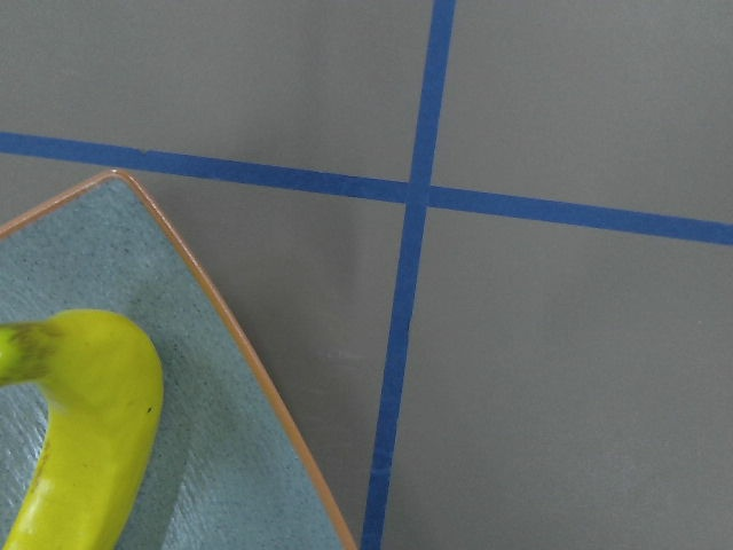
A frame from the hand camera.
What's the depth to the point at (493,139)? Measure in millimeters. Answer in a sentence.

It's 253 mm away.

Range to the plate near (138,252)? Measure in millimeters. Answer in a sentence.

Its depth is about 203 mm.

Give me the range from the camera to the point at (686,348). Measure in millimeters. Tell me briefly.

Roughly 260 mm from the viewpoint.

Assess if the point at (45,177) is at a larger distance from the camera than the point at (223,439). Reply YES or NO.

YES

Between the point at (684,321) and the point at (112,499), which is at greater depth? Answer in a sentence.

The point at (684,321) is more distant.

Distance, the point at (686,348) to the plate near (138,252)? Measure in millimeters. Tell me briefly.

Straight line: 254 mm.

